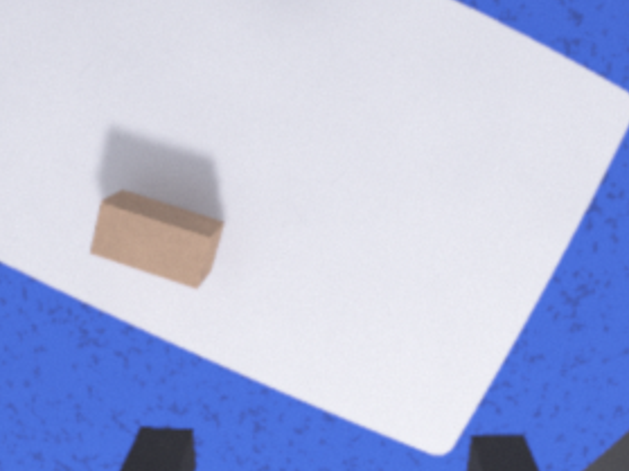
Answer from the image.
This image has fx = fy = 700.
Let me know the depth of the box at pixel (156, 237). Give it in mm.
The box at pixel (156, 237) sits about 379 millimetres away.
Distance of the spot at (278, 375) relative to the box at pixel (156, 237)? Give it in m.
It's about 0.120 metres.
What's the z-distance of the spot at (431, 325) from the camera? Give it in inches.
Depth: 16.4 inches.
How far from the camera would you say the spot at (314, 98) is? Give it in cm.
Around 39.2 centimetres.
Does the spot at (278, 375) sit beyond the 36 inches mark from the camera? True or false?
false
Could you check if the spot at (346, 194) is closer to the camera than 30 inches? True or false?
true
